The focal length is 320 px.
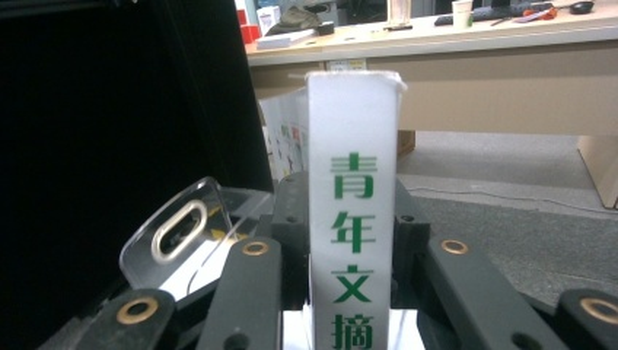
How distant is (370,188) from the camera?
2.75 inches

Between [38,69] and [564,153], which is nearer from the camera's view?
[38,69]

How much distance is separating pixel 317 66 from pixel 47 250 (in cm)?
125.9

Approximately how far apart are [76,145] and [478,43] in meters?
1.467

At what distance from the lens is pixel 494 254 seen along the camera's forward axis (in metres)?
1.214

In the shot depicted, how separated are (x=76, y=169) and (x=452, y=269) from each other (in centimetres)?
128.8

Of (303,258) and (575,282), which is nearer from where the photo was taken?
(303,258)

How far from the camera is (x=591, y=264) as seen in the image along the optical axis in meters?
1.112

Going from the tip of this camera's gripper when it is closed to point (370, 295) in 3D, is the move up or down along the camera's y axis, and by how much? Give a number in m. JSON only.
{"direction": "down", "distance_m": 0.021}

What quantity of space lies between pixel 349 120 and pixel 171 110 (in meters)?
1.428

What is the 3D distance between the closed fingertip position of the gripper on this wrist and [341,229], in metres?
0.042

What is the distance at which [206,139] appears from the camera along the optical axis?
1.444m

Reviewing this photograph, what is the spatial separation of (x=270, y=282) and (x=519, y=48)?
142.3cm

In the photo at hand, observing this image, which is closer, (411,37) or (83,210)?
(83,210)

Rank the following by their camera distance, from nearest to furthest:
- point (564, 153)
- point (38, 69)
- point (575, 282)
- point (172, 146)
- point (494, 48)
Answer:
point (38, 69), point (575, 282), point (494, 48), point (172, 146), point (564, 153)

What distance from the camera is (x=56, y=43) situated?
0.958 metres

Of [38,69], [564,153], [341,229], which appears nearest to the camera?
[341,229]

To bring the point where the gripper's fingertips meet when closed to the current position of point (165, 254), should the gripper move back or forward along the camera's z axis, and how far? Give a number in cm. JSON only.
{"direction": "forward", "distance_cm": 22.2}

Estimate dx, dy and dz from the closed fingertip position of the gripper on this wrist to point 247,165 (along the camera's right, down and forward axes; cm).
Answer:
(-30.0, -5.3, 139.2)

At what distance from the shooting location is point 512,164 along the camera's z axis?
67.21 inches

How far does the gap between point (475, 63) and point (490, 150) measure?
2.645 feet

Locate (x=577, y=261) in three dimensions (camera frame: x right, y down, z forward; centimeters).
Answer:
(96.8, 31.1, 113.1)

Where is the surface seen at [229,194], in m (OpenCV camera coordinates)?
(-0.098, 0.024, 0.393)

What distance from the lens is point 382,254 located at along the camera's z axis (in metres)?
0.072

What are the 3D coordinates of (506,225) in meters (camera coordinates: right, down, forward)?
(0.836, 0.211, 1.331)

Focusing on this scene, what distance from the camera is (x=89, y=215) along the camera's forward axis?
112.7 centimetres

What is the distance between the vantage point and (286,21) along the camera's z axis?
173.7 centimetres
